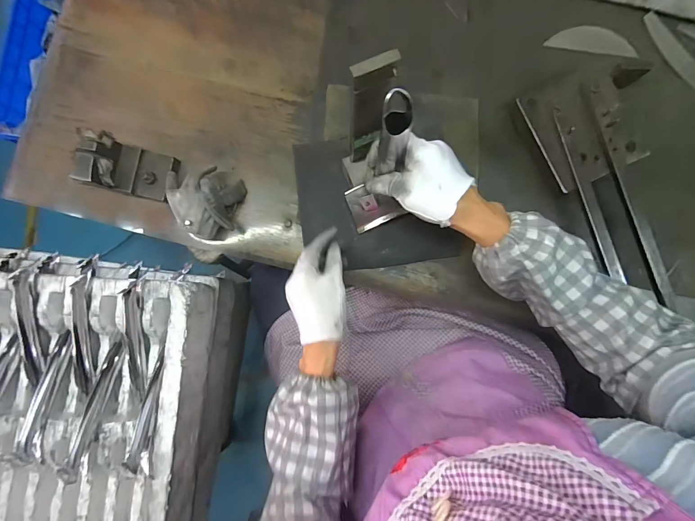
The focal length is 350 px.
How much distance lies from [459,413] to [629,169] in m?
0.375

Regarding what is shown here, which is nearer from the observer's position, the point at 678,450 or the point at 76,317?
the point at 678,450

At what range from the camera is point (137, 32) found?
524mm

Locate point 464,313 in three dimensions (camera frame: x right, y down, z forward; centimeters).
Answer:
(18.2, 8.3, 55.0)

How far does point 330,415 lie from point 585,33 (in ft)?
1.964

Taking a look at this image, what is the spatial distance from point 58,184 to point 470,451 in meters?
0.621

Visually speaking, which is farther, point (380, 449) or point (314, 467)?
point (380, 449)

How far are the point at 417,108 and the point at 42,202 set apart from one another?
0.555 meters

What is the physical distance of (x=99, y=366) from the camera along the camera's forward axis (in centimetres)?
47.0

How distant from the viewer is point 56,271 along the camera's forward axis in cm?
59.0

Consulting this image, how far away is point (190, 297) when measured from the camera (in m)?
0.457

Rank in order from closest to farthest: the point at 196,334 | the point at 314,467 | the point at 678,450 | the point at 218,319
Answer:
the point at 678,450
the point at 314,467
the point at 196,334
the point at 218,319

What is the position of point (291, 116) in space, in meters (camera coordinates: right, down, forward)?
(-0.080, -0.205, 0.504)

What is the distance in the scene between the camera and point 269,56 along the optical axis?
0.516 m

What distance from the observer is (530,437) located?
0.268 metres

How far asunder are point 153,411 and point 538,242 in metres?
0.473

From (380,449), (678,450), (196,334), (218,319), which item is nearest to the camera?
(678,450)

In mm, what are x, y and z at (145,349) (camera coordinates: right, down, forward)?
(-265, 116, 464)

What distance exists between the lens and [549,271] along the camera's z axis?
0.330 metres

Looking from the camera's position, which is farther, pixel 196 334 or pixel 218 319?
pixel 218 319

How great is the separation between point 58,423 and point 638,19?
0.940m

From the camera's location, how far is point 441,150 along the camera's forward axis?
1.128 feet

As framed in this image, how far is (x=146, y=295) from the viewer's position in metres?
0.448
